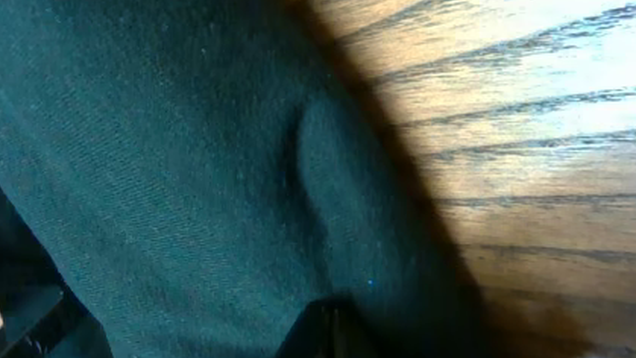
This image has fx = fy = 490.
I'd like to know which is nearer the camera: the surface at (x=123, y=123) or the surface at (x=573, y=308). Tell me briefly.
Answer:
The surface at (x=573, y=308).
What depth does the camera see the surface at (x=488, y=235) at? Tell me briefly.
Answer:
The surface at (x=488, y=235) sits about 8.9 centimetres away.
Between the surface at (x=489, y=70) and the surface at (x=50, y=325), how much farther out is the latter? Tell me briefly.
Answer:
By about 10.6 centimetres.
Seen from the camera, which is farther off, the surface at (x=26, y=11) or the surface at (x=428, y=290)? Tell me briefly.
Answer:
The surface at (x=26, y=11) is the more distant one.
